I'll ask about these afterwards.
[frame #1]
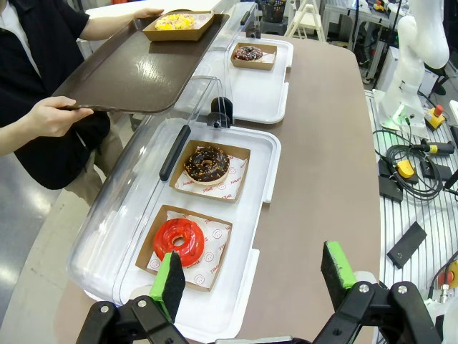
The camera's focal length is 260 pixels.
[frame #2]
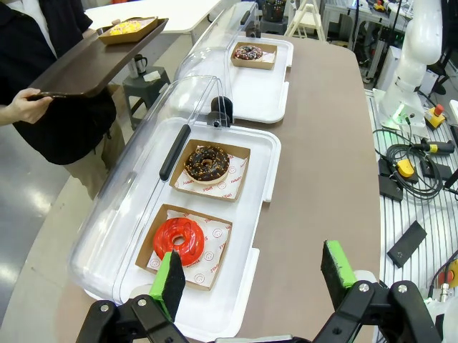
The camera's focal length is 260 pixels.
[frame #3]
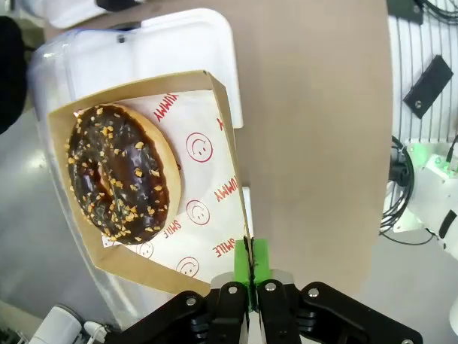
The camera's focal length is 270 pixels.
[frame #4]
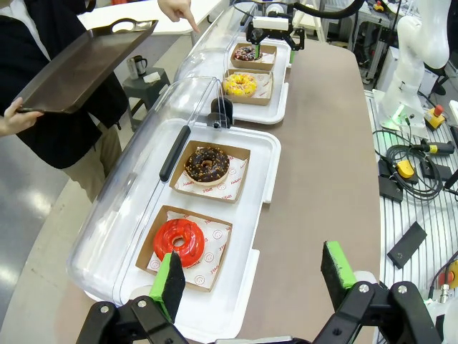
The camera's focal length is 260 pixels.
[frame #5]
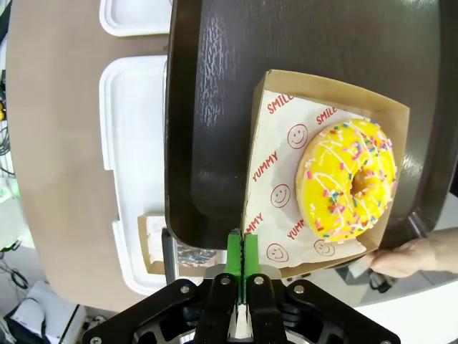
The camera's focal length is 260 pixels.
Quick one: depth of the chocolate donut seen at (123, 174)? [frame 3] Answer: Roughly 13.9 centimeters
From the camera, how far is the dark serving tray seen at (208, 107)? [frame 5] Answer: Roughly 21.5 centimeters
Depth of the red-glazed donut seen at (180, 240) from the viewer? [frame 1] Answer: Roughly 45.3 centimeters
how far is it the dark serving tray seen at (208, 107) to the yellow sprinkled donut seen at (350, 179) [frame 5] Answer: Roughly 12.9 centimeters
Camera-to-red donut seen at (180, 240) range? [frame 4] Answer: Roughly 45.3 centimeters
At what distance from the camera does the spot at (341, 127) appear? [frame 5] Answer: Roughly 15.5 centimeters
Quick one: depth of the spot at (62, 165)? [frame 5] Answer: Roughly 41.9 centimeters
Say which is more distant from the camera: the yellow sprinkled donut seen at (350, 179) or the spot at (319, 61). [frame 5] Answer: The spot at (319, 61)
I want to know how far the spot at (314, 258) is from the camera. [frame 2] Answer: Roughly 44.9 centimeters
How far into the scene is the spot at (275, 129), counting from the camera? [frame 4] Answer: Roughly 63.6 centimeters
